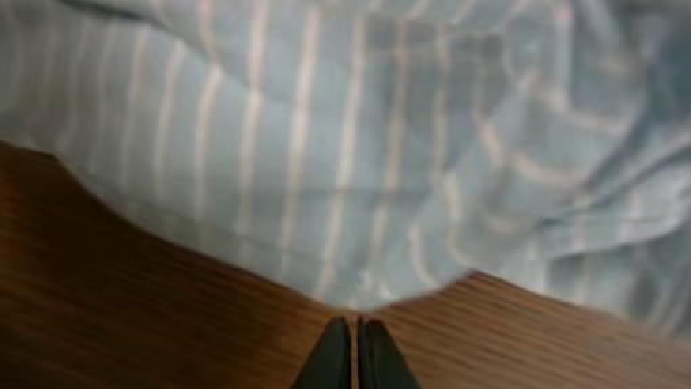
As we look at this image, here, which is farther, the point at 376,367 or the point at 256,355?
the point at 256,355

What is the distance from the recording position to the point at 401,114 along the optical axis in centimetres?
11.6

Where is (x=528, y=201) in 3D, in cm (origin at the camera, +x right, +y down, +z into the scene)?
(4.8, 0.2, 11.3)

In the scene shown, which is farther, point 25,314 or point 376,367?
point 25,314

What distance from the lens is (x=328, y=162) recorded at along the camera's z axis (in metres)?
0.117

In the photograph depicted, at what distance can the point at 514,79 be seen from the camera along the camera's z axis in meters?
0.111

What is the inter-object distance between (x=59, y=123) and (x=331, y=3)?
0.267ft

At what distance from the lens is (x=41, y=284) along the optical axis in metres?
0.129

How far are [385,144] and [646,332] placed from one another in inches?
3.47

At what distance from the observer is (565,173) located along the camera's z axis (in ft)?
0.360

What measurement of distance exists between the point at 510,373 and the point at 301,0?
4.58 inches

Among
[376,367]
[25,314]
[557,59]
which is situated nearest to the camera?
[376,367]

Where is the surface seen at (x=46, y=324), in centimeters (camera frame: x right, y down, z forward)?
(-8.5, 3.7, 13.0)

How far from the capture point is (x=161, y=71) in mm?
120

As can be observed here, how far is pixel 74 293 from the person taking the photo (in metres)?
0.129

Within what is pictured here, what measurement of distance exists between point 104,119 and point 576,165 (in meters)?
0.126

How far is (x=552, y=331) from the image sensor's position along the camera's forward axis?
12.0 cm

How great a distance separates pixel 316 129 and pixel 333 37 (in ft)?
0.082

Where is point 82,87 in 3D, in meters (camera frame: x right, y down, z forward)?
(-0.072, -0.029, 0.122)

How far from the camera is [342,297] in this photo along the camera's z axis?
123 millimetres

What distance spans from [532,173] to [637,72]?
3.7cm

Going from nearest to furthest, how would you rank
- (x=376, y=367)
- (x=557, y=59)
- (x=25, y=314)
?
(x=376, y=367)
(x=557, y=59)
(x=25, y=314)
